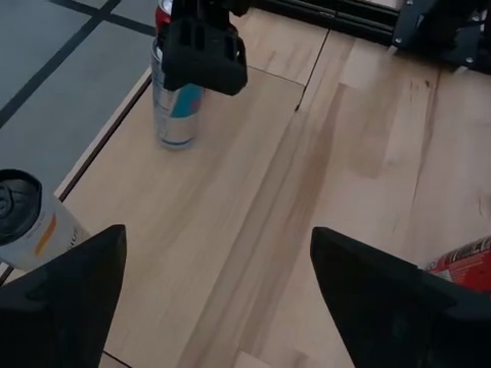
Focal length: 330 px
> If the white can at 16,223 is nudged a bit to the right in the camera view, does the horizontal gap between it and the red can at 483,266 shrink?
Yes
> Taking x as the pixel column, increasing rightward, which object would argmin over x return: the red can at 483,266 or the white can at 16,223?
The white can
